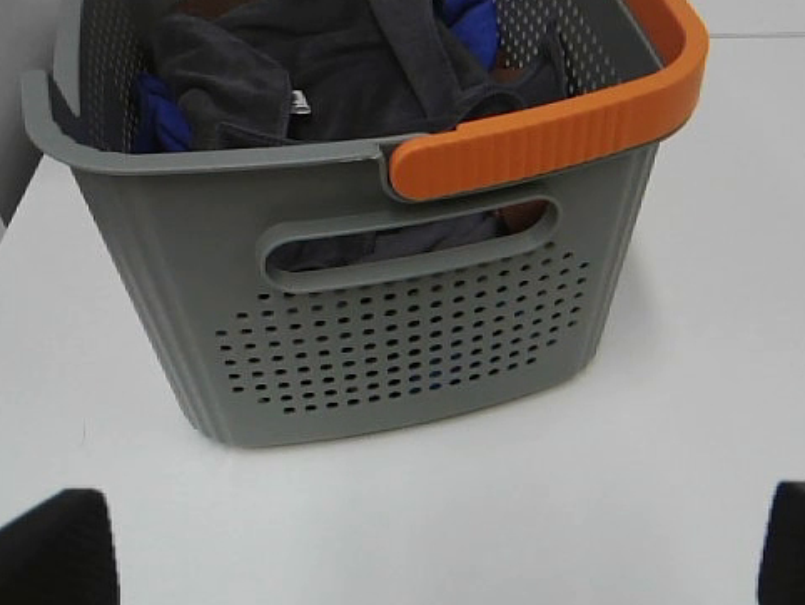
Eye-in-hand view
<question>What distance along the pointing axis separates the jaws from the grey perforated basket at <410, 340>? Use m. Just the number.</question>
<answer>0.244</answer>
